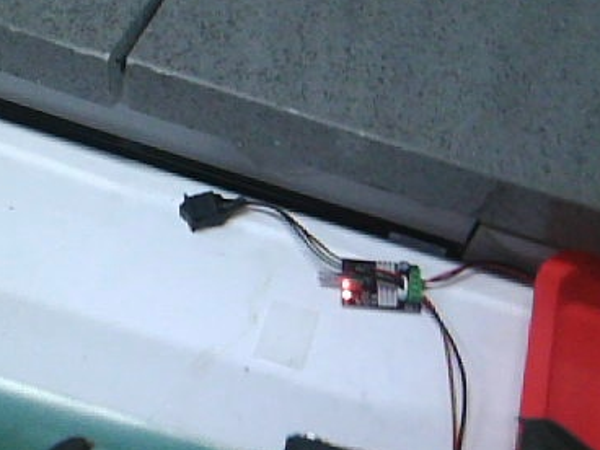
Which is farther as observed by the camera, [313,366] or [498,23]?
[498,23]

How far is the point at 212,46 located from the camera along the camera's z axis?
45.7 cm

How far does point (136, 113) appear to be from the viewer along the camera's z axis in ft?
1.631

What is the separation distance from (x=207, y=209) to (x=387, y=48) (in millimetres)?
143

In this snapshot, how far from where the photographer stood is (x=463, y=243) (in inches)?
20.07

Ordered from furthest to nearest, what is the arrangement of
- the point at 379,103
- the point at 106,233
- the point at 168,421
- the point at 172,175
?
the point at 172,175 > the point at 106,233 > the point at 379,103 > the point at 168,421

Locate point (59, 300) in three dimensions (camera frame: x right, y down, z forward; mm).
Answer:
(-137, 43, 456)

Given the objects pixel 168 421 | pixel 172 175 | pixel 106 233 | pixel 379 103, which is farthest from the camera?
pixel 172 175

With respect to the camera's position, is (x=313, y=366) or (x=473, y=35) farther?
(x=473, y=35)

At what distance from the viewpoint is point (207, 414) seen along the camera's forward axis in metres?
0.425

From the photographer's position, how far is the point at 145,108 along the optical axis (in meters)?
0.469

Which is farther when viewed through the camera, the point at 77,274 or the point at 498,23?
the point at 498,23

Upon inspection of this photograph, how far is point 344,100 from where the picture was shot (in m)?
0.445

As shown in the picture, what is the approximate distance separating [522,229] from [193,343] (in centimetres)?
19.7

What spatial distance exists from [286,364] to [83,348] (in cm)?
11.2

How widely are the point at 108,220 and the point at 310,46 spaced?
0.161 m

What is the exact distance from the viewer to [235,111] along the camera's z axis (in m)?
0.448

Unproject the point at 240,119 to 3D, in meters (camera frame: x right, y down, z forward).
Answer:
(-0.033, -0.058, 0.451)

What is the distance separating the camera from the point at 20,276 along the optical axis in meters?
0.462

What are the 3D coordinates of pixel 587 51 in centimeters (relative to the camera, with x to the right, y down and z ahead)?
(17.3, -10.4, 49.4)

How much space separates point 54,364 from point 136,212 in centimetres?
11.2

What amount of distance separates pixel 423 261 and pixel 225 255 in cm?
12.4

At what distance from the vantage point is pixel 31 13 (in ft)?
1.488
